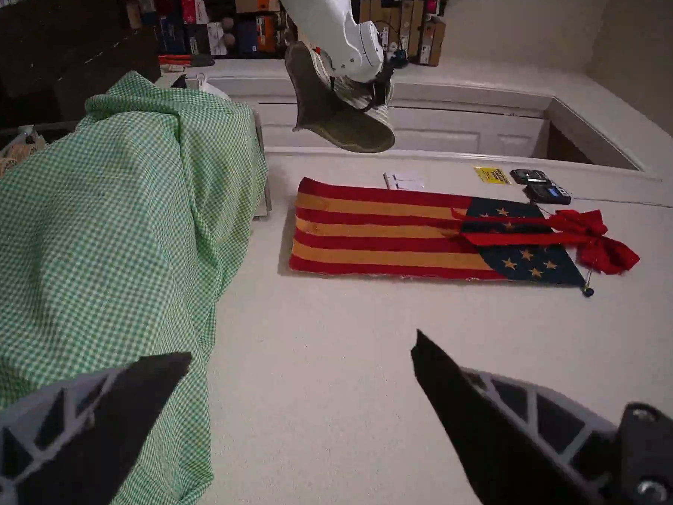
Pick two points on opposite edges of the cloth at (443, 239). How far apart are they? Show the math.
Physical size: about 71.7 cm
Endpoints: (296, 223), (567, 254)
Apparent size = sqrt((567 - 296)^2 + (254 - 223)^2) = 273 px
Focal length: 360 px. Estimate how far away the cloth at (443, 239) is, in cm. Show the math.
Distance = focal length * physical size / apparent size = 360 * 71.7 / 273 = 94.5 cm
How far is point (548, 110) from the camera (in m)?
1.87
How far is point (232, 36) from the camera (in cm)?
199.1
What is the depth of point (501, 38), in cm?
211.1
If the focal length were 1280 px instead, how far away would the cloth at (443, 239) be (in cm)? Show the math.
Distance = focal length * physical size / apparent size = 1280 * 71.7 / 273 = 336.2 cm
